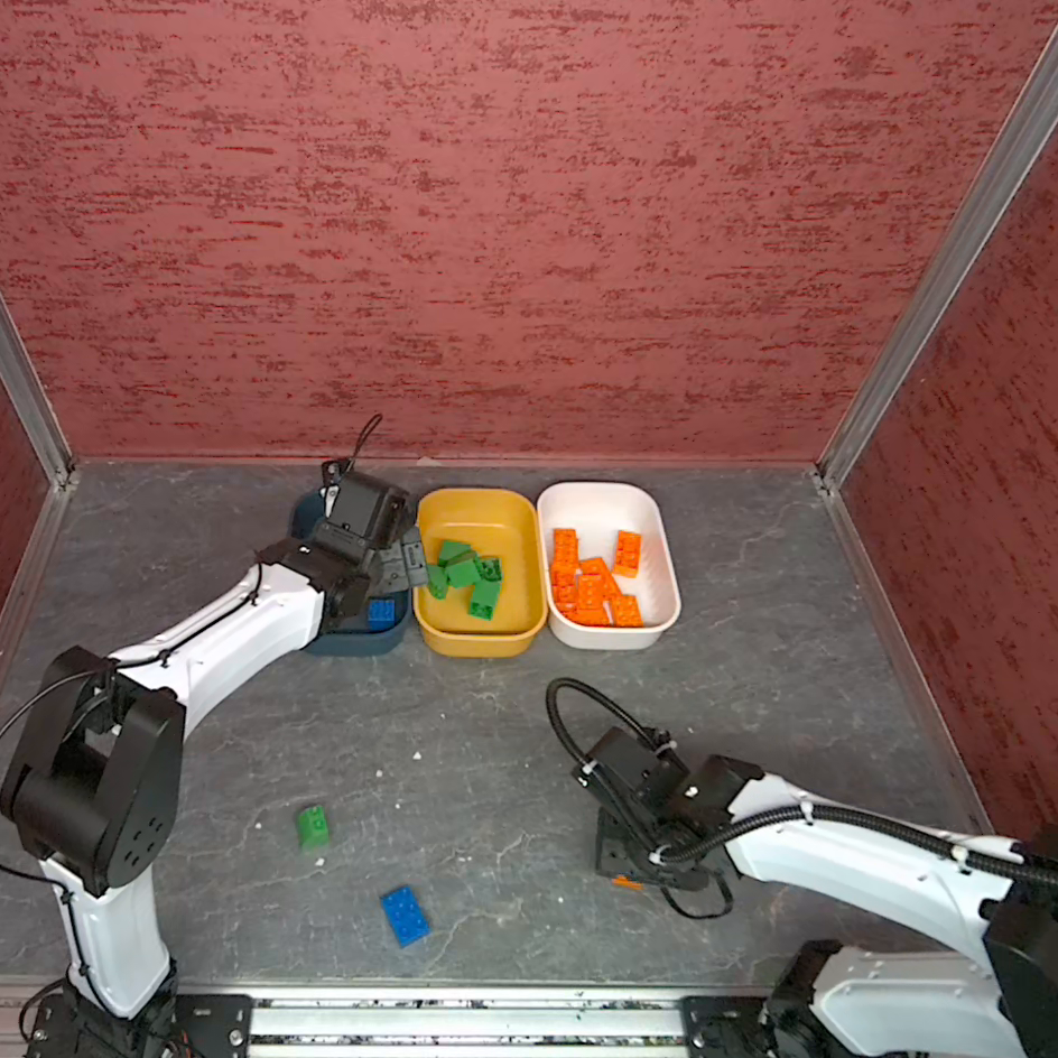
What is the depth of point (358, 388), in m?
1.16
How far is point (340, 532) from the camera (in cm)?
72.5
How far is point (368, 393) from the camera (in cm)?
116.9
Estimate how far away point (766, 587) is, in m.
1.10
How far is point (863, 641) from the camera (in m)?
1.05
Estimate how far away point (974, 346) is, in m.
0.98
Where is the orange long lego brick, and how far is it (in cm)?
(623, 611), 104.6 cm
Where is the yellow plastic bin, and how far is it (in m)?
(501, 525), 1.139 m
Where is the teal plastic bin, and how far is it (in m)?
(356, 624), 1.020 m
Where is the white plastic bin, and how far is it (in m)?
(600, 512), 1.125 m
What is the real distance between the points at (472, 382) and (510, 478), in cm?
16.6
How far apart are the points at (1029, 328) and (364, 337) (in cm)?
76.7
